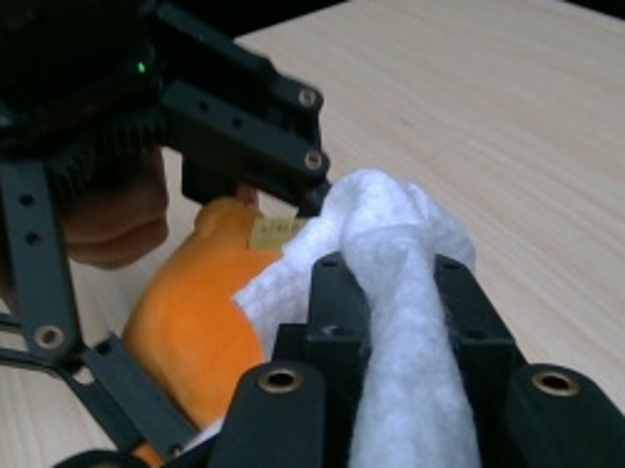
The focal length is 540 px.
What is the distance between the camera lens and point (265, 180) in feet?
0.523

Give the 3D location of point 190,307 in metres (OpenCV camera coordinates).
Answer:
(-0.027, 0.016, 0.122)

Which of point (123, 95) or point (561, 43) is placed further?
point (561, 43)

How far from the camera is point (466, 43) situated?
0.482 meters

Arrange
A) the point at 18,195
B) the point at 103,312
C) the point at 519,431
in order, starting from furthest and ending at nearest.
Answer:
the point at 103,312, the point at 18,195, the point at 519,431

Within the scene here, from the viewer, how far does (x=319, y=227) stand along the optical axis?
0.131 meters

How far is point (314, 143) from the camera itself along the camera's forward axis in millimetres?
169

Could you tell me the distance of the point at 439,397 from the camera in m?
0.070

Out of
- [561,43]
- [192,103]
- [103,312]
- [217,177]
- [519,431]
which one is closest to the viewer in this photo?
[519,431]

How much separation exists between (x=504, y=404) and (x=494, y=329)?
0.039 feet

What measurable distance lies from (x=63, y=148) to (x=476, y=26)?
456mm

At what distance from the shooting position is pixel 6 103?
0.447 ft

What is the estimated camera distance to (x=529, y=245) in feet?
0.954

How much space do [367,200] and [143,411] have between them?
2.63 inches

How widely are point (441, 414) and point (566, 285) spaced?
0.229 metres

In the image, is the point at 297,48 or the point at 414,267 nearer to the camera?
the point at 414,267

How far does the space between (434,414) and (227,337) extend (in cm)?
5.6

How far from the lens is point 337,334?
79mm

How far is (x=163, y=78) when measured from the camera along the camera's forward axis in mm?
163

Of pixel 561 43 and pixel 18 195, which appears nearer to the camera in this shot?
pixel 18 195

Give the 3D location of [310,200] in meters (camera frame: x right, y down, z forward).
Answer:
(-0.001, -0.010, 0.157)

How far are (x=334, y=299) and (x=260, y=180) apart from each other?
0.261 feet

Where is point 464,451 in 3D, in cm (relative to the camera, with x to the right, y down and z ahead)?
(1.9, 2.7, 6.6)
